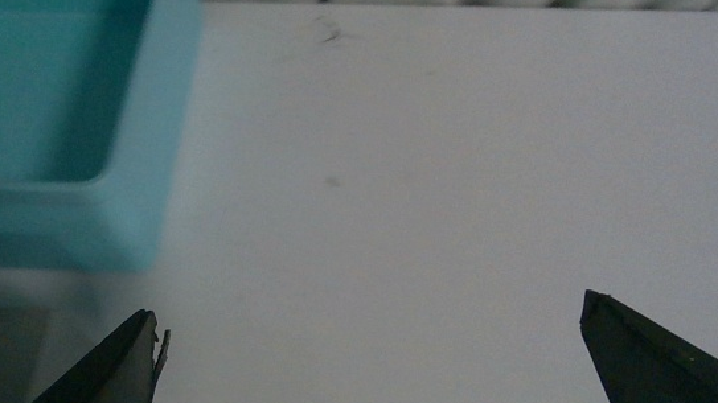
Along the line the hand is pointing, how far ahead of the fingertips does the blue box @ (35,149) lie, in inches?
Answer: Moving straight along its axis, the tool tip reaches the level of the blue box @ (35,149) after 9.5 in.
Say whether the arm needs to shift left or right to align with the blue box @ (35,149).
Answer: From the hand's current position, the blue box @ (35,149) is to the left.
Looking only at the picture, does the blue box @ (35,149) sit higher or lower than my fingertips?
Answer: The blue box @ (35,149) is higher in the picture.
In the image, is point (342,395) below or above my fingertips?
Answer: In the image, point (342,395) is below the fingertips.
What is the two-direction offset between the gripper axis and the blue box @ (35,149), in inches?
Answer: To center the blue box @ (35,149) on the tool axis, the gripper moves 7.4 in to the left and 3.1 in down.
